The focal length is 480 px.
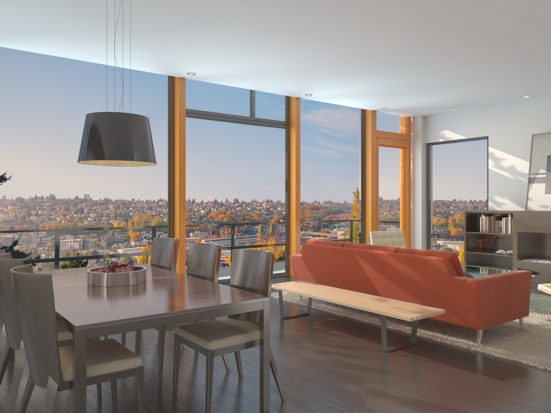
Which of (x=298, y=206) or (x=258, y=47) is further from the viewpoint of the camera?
(x=298, y=206)

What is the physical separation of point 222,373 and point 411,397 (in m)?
1.39

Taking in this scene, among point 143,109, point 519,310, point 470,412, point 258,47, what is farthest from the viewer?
point 143,109

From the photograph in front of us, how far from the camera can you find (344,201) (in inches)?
367

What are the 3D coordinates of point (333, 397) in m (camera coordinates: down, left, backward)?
(1.31, -0.39, -3.20)

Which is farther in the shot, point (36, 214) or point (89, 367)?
point (36, 214)

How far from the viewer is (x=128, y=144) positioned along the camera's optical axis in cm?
336

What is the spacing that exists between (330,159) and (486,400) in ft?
20.8

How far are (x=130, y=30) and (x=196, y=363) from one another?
3490 mm

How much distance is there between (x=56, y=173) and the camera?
617cm

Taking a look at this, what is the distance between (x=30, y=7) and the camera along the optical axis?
4.49 metres

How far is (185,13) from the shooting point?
4.63m

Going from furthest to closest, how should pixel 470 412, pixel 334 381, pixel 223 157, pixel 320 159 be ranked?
pixel 320 159 → pixel 223 157 → pixel 334 381 → pixel 470 412

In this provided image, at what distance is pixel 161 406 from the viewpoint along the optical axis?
10.1 feet

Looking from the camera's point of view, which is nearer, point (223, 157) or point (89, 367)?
point (89, 367)

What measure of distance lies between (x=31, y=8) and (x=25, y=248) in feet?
9.61

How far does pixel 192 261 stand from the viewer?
4038 mm

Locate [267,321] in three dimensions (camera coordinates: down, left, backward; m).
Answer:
(0.75, 0.05, -3.00)

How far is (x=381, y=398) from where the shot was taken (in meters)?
3.18

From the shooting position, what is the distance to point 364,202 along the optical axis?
9.62m

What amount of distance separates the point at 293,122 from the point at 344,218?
222 centimetres

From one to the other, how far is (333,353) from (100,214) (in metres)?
3.92

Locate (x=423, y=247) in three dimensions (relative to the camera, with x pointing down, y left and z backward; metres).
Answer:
(0.97, -3.16, -10.17)
